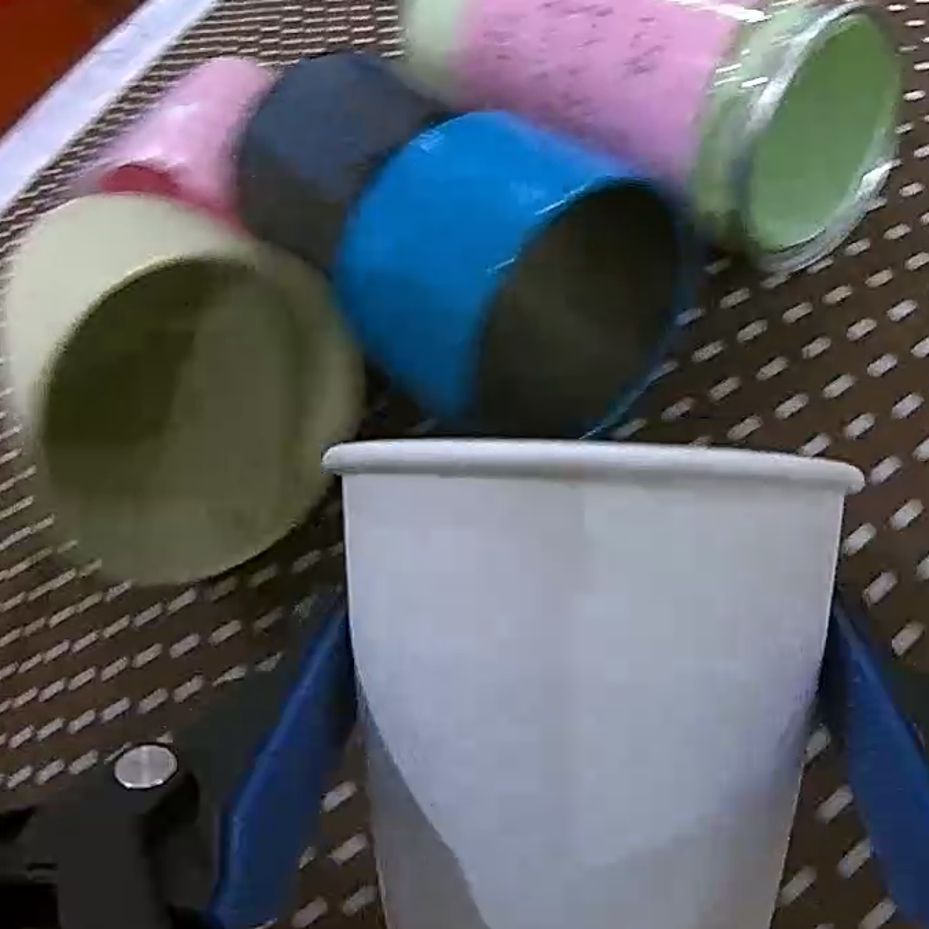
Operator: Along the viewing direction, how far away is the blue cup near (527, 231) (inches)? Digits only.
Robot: 5.9
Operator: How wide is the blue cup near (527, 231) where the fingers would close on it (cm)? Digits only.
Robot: 7.7
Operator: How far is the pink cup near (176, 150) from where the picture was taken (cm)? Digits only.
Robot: 21.3
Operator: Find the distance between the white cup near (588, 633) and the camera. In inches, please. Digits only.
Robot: 3.3
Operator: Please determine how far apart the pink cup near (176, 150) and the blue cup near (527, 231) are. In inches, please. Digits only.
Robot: 5.1
